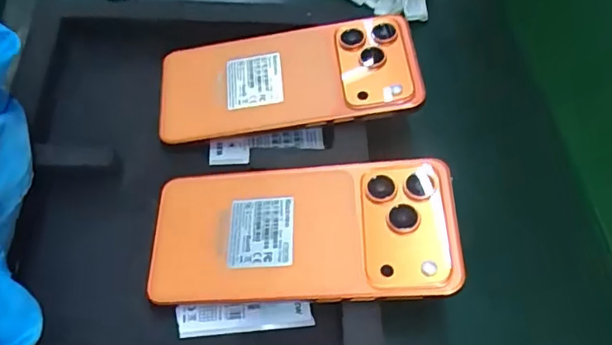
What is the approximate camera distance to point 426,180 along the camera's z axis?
0.28 metres

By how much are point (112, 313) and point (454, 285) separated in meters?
0.18

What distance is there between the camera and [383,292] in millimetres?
263

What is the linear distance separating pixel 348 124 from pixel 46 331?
20.1cm

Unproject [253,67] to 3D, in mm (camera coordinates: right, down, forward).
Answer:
(-34, -68, 342)

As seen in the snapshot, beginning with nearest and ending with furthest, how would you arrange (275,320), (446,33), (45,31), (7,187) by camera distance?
(7,187)
(275,320)
(45,31)
(446,33)

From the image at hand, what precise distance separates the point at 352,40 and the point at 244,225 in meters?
0.14

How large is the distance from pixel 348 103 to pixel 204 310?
143 mm

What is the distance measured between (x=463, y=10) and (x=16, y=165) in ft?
1.18

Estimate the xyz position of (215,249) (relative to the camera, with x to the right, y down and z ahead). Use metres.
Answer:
(-0.049, 0.042, 0.286)

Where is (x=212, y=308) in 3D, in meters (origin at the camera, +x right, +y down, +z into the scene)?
(-0.050, 0.073, 0.284)

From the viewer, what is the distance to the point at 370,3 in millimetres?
410

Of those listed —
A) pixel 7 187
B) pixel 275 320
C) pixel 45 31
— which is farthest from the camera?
pixel 45 31

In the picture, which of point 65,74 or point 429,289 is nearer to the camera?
point 429,289

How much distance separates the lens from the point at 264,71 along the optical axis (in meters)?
0.34

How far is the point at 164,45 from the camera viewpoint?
356mm

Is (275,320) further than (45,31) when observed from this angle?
No

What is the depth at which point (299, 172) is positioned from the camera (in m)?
0.30

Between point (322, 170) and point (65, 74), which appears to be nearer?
point (322, 170)

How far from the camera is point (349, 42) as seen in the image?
34.1cm

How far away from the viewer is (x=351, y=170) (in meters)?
0.30

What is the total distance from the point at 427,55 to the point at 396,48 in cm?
14.9

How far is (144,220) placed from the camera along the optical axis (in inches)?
12.04
